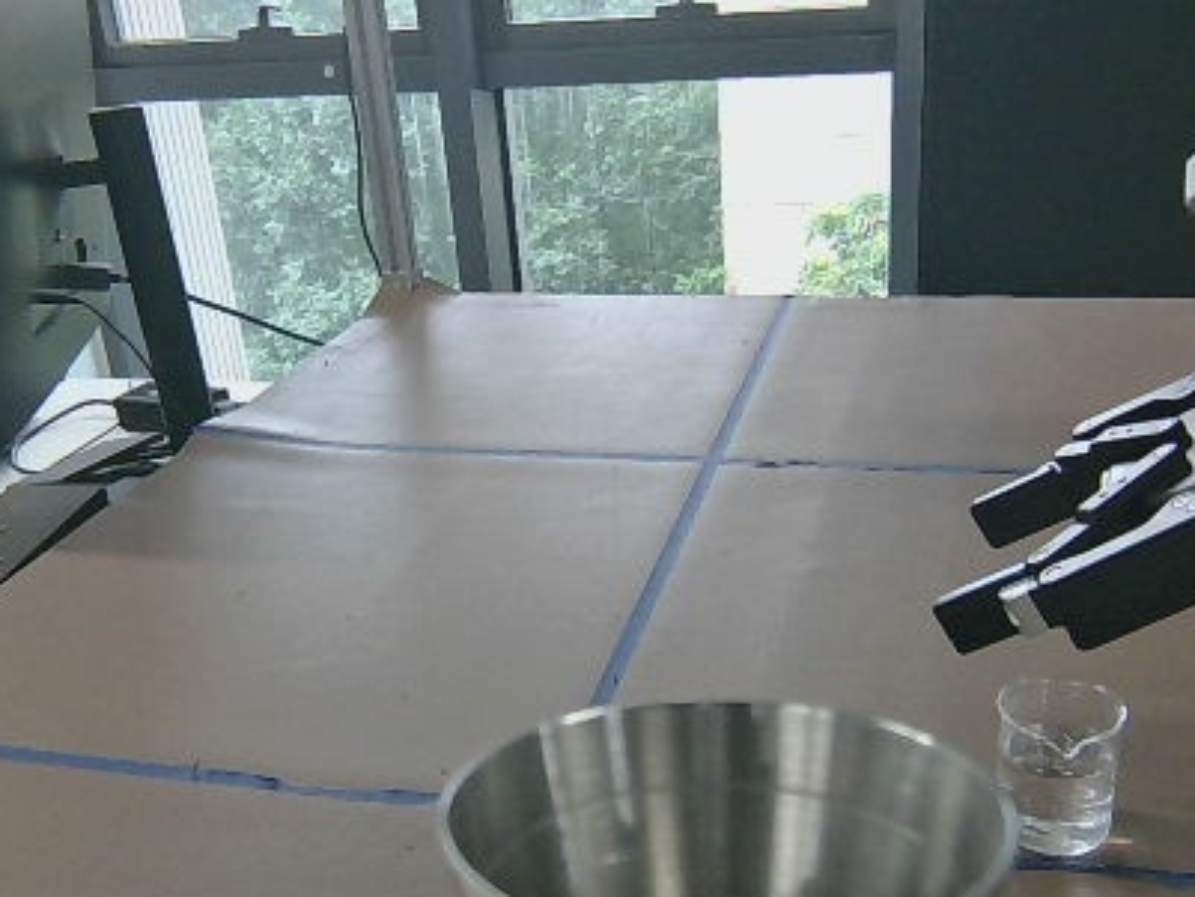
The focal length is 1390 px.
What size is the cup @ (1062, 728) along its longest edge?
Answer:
It's 7.2cm long.
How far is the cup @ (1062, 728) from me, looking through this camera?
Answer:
Roughly 58.8cm from the viewpoint.
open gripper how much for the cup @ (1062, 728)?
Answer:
4.6cm wide.
